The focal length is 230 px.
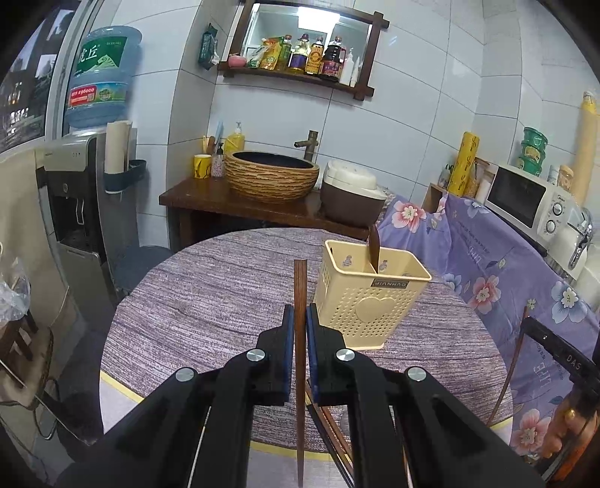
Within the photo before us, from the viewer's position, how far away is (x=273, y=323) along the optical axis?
1.163ft

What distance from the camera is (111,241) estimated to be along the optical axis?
2.145 feet

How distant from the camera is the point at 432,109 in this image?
95.0 centimetres

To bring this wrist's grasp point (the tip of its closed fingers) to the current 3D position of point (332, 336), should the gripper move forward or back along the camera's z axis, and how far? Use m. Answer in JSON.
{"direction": "back", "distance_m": 0.040}

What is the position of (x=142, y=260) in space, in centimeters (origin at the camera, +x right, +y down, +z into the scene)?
(-64.6, 3.4, 78.0)

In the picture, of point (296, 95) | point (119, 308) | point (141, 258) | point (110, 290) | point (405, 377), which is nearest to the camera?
point (405, 377)

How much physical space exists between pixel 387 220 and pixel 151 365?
32.64 inches

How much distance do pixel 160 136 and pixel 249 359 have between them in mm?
909

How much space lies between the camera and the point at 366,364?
2.74 inches

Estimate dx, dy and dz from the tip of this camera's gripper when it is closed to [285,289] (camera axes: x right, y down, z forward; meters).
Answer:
(-0.028, 0.037, 0.304)

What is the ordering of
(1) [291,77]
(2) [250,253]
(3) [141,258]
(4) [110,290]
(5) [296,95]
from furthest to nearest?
1. (5) [296,95]
2. (1) [291,77]
3. (3) [141,258]
4. (4) [110,290]
5. (2) [250,253]

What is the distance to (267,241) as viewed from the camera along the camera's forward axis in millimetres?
578

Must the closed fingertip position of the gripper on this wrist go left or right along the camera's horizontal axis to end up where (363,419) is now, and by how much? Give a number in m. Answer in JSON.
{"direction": "right", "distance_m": 0.017}

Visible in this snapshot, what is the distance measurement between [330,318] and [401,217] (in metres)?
0.649

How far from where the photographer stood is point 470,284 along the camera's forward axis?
738 mm

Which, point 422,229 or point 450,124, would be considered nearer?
point 422,229

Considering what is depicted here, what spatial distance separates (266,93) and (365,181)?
715mm

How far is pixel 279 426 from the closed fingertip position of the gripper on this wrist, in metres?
0.192

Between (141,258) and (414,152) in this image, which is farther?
(414,152)

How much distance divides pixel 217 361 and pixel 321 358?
257 mm

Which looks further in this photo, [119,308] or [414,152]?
[414,152]

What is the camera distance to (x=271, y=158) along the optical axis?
1026 mm

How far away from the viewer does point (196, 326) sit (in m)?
0.309

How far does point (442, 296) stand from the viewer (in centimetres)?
50.5

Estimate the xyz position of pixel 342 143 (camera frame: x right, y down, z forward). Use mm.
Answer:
(215, -557, 1084)

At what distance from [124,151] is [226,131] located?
2.047 ft

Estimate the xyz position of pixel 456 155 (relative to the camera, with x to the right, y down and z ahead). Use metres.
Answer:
(0.956, -0.589, 1.077)
